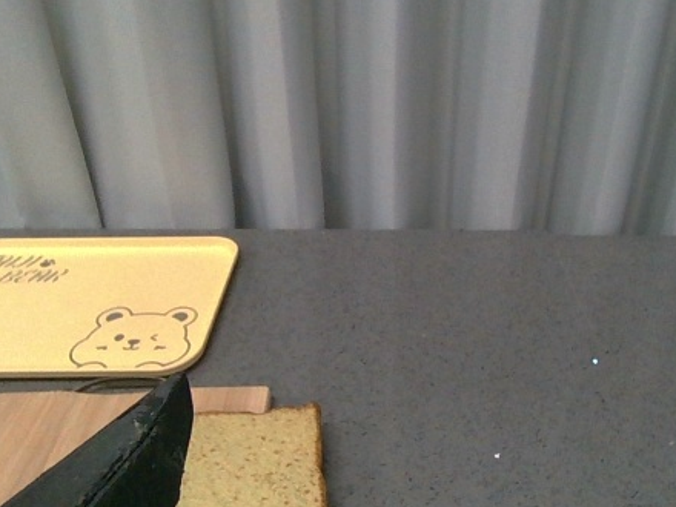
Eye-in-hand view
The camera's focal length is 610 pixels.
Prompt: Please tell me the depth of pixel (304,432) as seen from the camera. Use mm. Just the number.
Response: 432

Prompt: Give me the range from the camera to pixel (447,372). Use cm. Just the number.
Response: 52.0

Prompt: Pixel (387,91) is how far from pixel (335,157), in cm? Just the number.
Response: 11.5

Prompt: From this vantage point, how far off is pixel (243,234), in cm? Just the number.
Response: 75.9

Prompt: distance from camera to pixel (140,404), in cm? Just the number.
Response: 9.1

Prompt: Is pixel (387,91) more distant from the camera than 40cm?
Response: Yes

